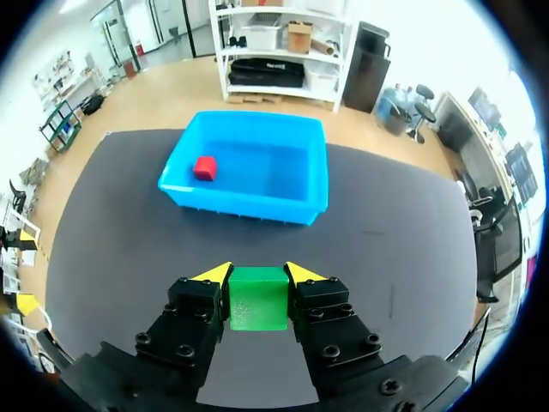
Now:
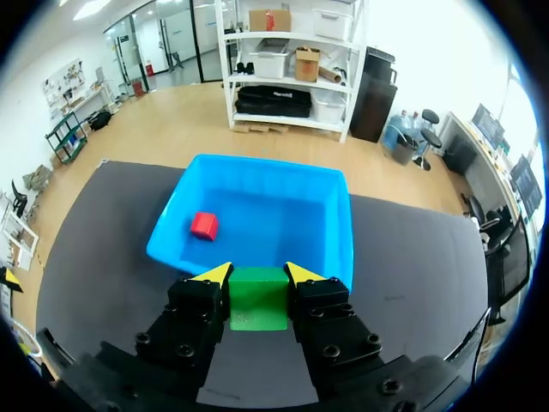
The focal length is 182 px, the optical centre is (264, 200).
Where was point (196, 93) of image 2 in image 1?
[189, 68]
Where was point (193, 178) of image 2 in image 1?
[194, 131]
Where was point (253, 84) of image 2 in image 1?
[246, 57]
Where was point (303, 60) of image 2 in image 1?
[295, 33]
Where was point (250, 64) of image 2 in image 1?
[243, 38]
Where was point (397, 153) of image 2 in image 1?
[390, 124]
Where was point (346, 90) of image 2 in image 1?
[339, 62]
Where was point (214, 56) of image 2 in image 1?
[206, 31]
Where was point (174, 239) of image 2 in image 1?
[179, 180]
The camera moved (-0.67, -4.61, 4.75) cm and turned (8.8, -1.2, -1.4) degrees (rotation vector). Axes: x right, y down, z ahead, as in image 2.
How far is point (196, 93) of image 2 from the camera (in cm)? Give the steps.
Match in image 1: (189, 68)
Lens distortion: too large to triangulate
Depth ≈ 241.3 cm
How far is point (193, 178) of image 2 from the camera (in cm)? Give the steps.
Match in image 1: (194, 131)
Lens distortion: too large to triangulate
Depth ≈ 25.8 cm
